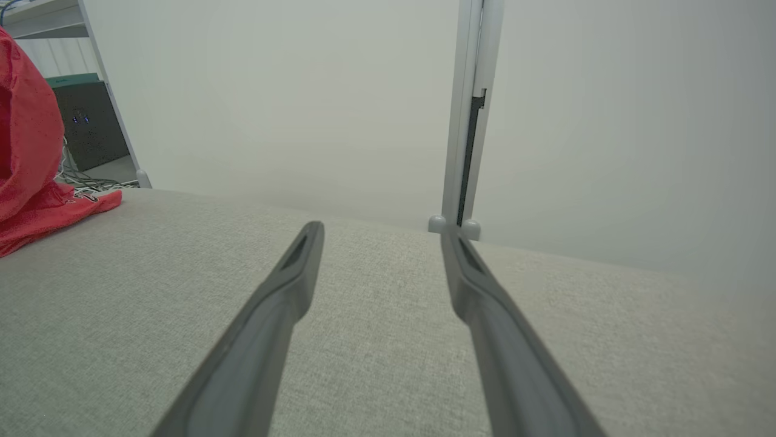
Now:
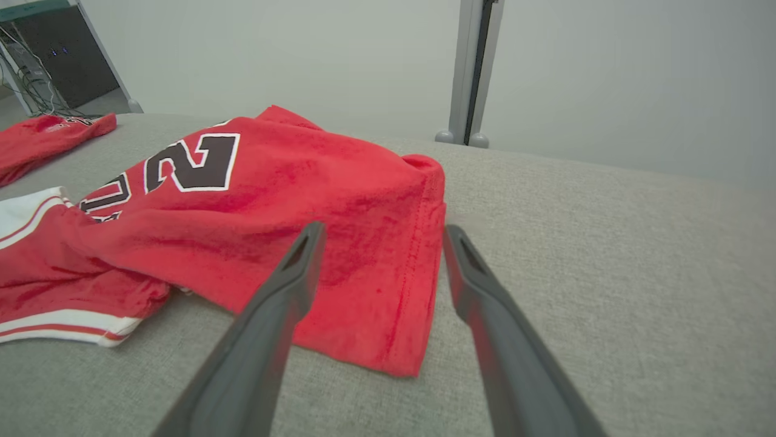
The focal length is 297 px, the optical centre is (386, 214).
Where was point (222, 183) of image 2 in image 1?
moved
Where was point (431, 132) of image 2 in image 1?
[423, 216]
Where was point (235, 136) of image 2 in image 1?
moved
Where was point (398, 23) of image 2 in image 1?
[395, 121]
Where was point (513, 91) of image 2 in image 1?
[501, 181]
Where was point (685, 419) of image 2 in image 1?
out of view
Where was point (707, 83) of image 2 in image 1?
[681, 179]
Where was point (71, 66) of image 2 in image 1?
[87, 133]
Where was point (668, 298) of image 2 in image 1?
[667, 417]
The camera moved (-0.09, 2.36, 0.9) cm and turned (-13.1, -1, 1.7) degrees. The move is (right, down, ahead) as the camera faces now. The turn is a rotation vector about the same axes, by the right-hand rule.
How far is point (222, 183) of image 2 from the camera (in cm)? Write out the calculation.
Match in image 1: it moved, so can't triangulate
Depth by eye ≈ 18.1 cm
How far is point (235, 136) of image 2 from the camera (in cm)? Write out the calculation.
Match in image 1: it moved, so can't triangulate
Depth by eye ≈ 19.6 cm
